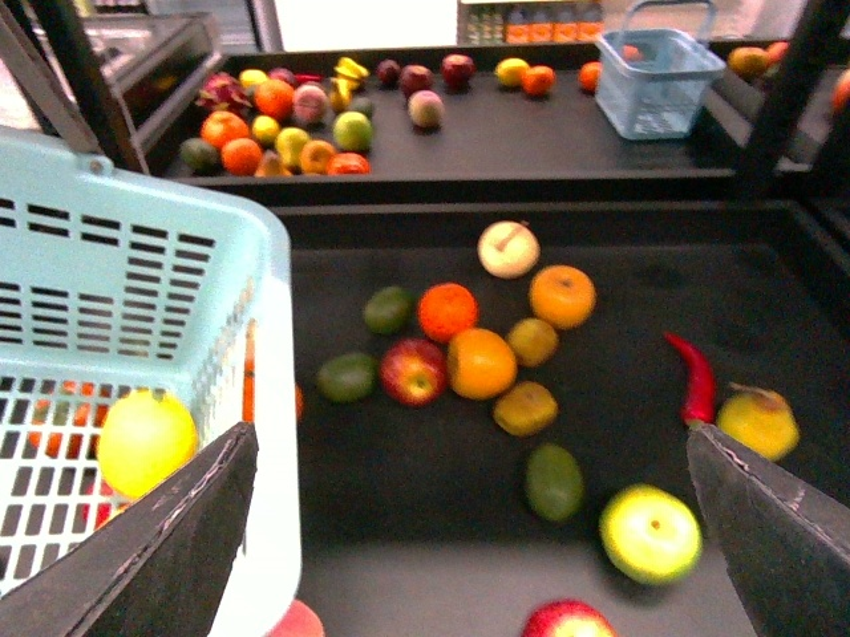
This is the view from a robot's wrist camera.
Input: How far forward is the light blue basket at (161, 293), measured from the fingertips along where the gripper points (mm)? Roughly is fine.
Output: 287 mm
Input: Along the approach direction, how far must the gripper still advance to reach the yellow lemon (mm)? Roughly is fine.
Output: 205 mm
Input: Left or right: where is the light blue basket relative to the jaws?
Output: left
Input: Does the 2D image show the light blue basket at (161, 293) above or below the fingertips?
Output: above
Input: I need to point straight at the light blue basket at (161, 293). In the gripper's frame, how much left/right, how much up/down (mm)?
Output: 212 mm left / 113 mm down
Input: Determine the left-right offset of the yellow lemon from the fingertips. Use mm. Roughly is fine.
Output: 209 mm left
